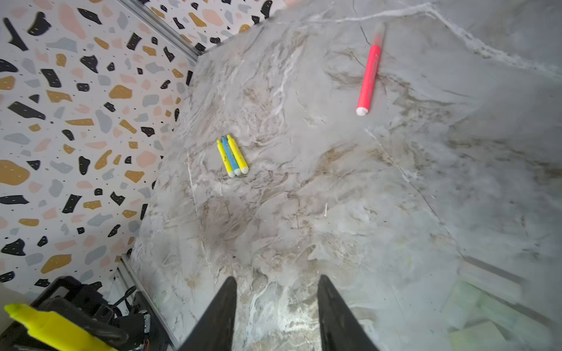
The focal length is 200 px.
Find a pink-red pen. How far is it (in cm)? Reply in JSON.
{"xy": [368, 79], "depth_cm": 27.5}
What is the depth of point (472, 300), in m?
0.171
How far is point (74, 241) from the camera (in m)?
0.585
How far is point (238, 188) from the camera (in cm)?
39.9
